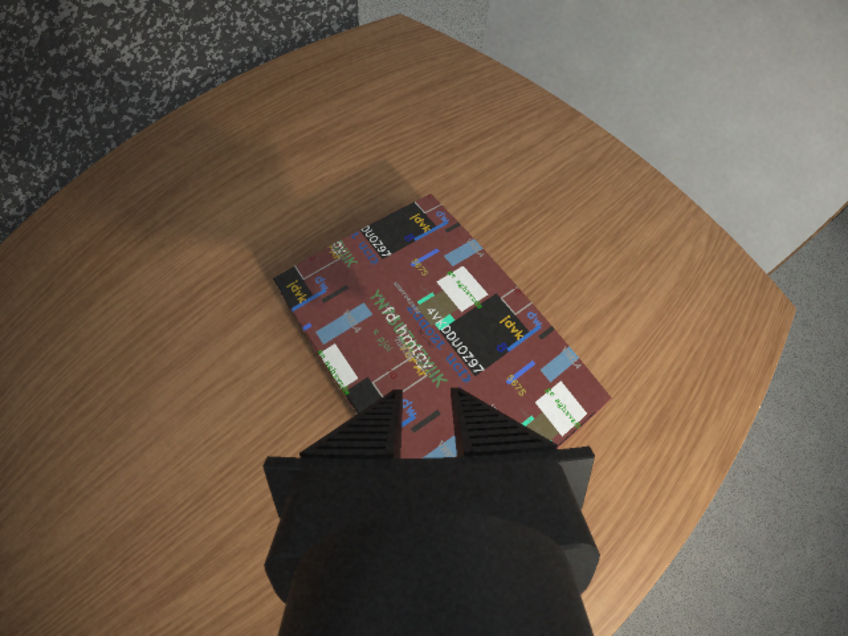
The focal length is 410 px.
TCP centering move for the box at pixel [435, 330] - Right by 6 millimeters, up by 7 millimeters.
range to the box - 228 millimeters.
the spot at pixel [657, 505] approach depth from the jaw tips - 11 millimeters.
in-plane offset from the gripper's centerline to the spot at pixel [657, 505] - Right by 149 millimeters, down by 98 millimeters.
